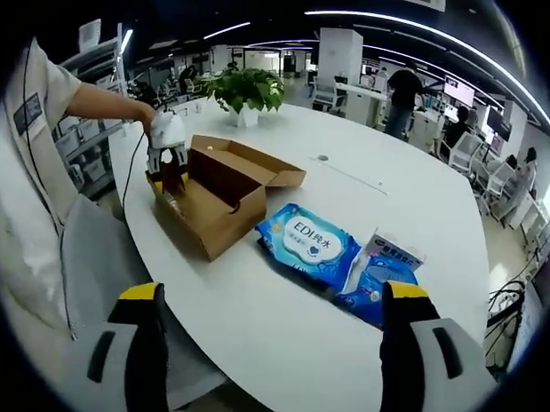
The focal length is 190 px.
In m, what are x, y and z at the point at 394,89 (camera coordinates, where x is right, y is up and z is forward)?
(1.667, 1.606, 1.810)

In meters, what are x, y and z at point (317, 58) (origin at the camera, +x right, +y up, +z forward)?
(1.300, 4.437, 4.216)

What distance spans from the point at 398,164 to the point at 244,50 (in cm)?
672.3

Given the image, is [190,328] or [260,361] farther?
[190,328]

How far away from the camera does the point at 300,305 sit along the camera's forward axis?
26.8 cm

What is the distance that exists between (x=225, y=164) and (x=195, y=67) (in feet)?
21.515

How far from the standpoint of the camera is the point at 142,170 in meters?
0.571

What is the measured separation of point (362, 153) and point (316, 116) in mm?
474

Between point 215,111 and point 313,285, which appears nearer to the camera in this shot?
point 313,285

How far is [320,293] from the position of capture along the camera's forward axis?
0.926 feet

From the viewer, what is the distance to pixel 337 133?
0.801 m

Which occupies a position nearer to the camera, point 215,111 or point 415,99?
point 215,111

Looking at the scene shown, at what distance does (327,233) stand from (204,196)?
0.311m

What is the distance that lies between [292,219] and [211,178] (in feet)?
0.817

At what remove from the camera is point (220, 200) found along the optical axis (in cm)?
44.7

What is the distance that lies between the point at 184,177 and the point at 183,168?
9.2 cm

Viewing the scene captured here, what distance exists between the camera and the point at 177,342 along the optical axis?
0.674ft

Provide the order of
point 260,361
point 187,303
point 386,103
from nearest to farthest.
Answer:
point 260,361
point 187,303
point 386,103

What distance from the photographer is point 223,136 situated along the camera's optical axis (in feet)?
2.483

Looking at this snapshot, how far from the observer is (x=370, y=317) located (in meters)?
0.230

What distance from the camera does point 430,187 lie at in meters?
0.512

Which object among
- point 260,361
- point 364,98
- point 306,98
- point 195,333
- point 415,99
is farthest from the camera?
point 306,98

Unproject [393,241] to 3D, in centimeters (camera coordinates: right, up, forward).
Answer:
(20.9, -6.4, 28.0)
